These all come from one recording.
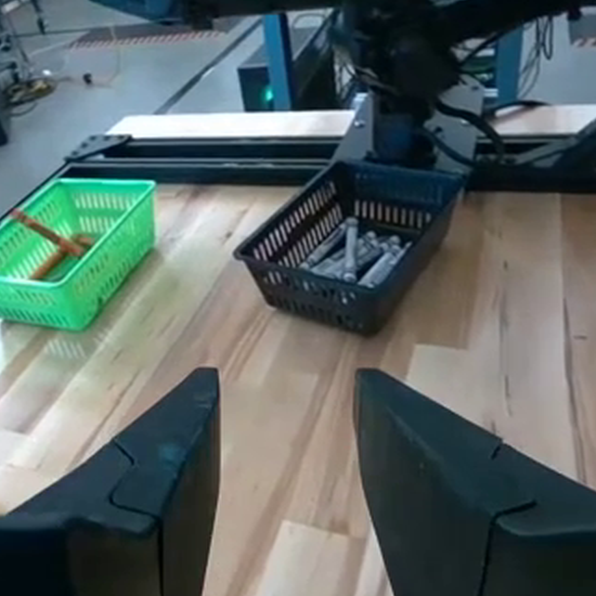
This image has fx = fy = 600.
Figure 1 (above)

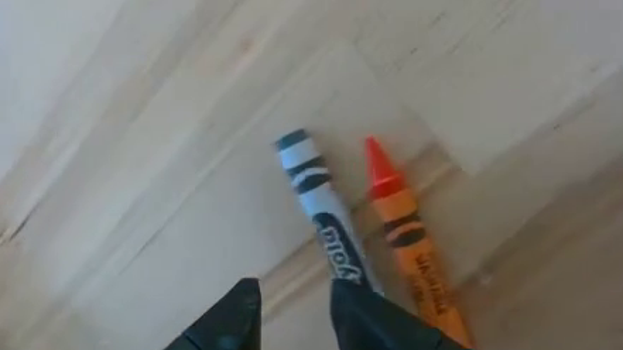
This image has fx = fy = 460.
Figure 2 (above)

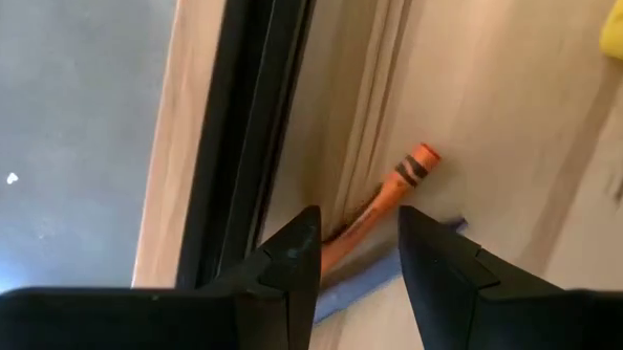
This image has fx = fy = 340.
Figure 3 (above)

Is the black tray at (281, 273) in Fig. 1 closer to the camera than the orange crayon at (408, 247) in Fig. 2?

no

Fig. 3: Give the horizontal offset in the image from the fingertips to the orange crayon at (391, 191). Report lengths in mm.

9 mm right

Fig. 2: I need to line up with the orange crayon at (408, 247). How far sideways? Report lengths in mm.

23 mm right

